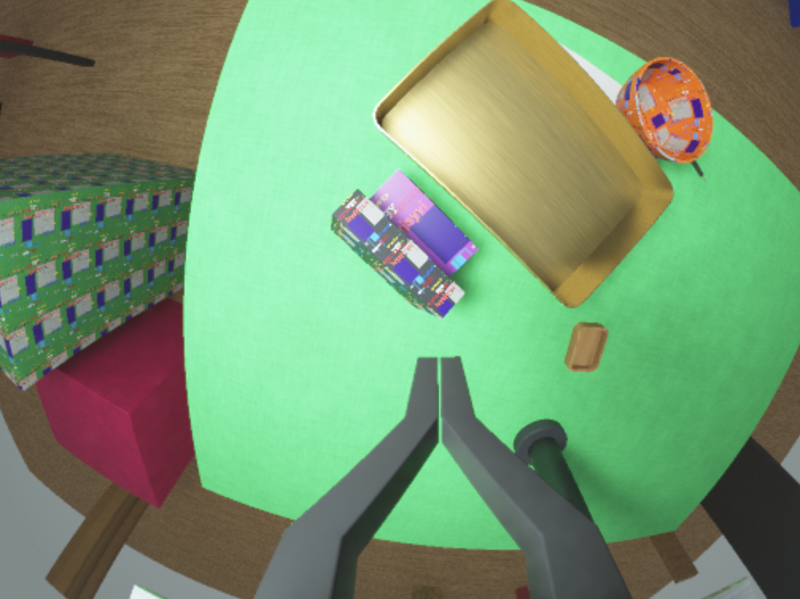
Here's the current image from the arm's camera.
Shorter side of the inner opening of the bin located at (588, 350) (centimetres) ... 4.3
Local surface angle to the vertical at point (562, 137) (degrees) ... 90
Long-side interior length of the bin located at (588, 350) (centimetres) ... 6.4
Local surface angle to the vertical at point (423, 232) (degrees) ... 90
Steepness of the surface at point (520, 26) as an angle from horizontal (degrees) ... 90
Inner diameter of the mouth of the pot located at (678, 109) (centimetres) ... 12.8
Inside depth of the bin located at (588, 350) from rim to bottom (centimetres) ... 1.4
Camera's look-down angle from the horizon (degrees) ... 70
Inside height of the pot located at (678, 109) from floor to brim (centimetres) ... 7.1
